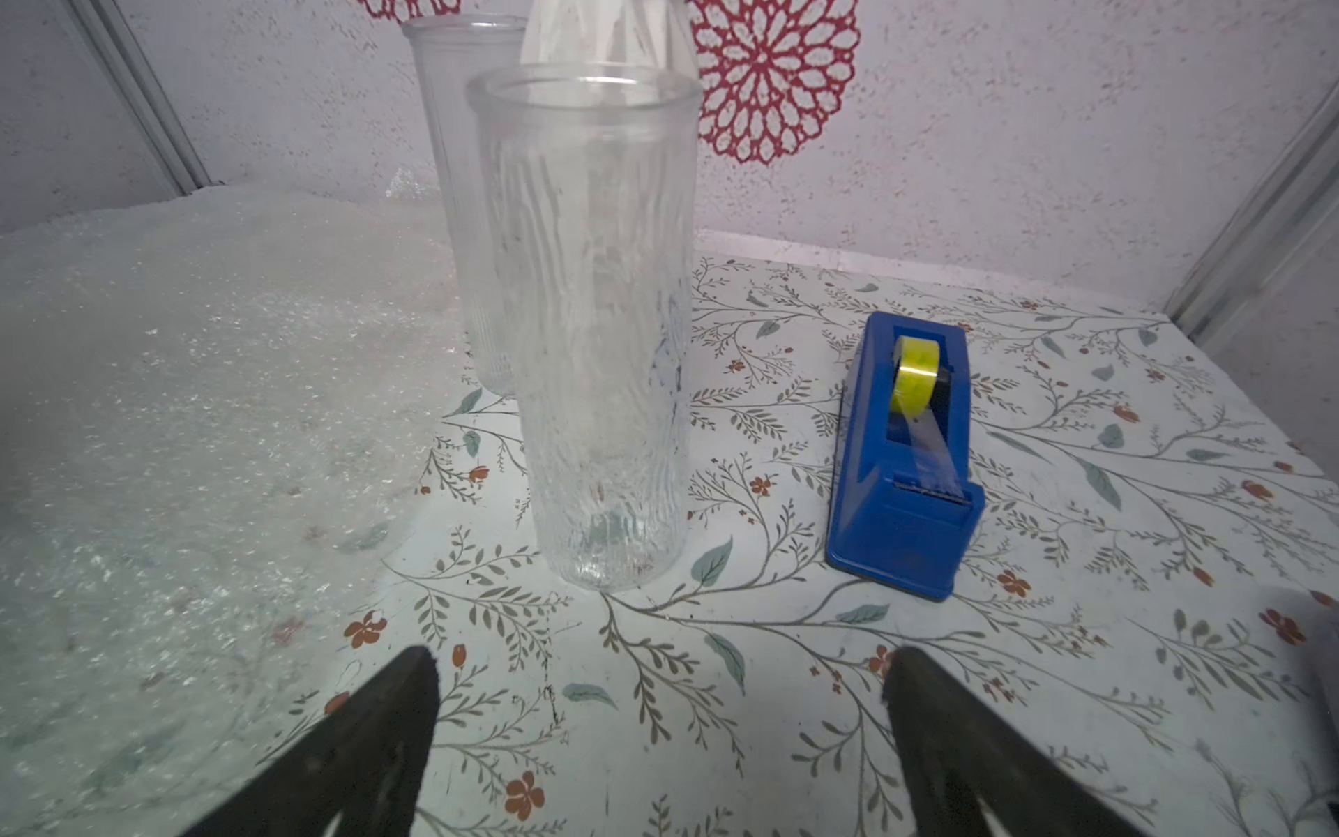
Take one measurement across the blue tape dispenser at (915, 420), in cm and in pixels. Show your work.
True span: about 15.4 cm
Edge pixels: (899, 587), (925, 321)
Span in the image = sqrt((925 - 899)^2 + (587 - 321)^2) = 267 px
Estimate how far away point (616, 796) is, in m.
0.180
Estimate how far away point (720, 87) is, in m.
0.459
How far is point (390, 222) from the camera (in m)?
0.547
